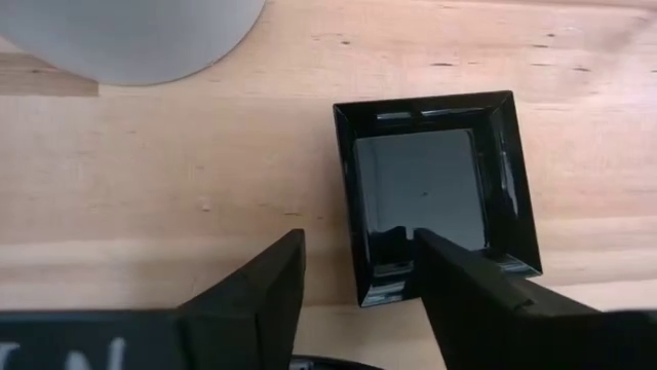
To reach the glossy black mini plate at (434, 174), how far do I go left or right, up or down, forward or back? 2.5 centimetres right / 2.1 centimetres up / 1.2 centimetres forward
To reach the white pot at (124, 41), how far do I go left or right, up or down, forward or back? 6.7 centimetres left / 6.2 centimetres up / 0.2 centimetres forward
